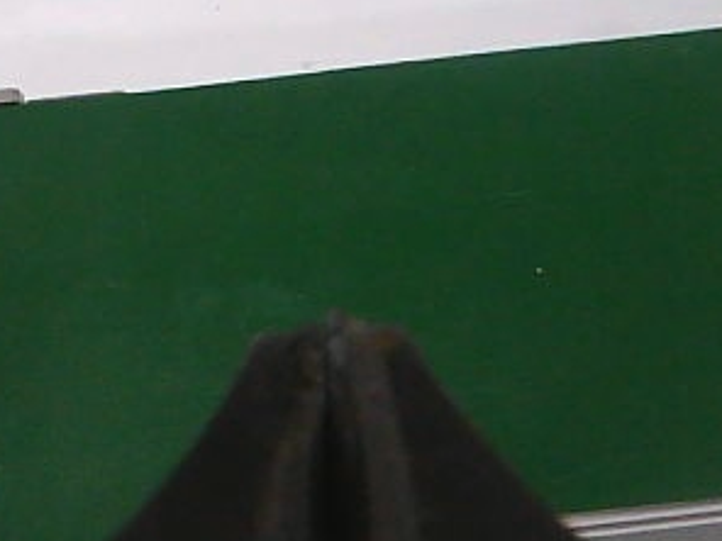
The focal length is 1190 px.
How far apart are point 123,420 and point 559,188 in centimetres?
14.4

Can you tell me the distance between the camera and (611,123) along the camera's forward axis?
0.372 m

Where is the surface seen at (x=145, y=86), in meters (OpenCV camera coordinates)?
(-0.085, -0.072, 0.461)

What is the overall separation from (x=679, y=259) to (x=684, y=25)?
15.8cm

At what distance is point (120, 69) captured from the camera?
1.525ft

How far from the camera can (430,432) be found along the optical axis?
9.3 cm

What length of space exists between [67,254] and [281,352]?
26.0 cm

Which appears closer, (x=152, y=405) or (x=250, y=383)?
(x=250, y=383)

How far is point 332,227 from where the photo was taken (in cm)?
35.8

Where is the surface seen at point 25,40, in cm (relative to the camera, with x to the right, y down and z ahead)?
(-13.5, -9.2, 47.0)

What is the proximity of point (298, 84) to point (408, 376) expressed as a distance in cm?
28.7

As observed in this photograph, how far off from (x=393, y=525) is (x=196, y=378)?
0.262m

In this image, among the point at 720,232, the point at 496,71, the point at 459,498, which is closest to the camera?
the point at 459,498

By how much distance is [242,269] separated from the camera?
1.158 ft

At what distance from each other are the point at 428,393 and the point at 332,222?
10.29 inches

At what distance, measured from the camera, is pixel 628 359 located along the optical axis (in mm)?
339

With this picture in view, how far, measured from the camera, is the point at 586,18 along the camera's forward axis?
475mm

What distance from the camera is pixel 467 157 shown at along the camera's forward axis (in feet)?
1.208

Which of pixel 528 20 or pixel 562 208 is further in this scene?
pixel 528 20

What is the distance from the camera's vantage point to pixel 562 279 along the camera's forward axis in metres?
0.350

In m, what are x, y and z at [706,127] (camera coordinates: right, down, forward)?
(0.106, -0.044, 0.371)

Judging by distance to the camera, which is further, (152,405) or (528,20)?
(528,20)

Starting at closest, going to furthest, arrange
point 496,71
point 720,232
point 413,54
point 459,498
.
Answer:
point 459,498
point 720,232
point 496,71
point 413,54
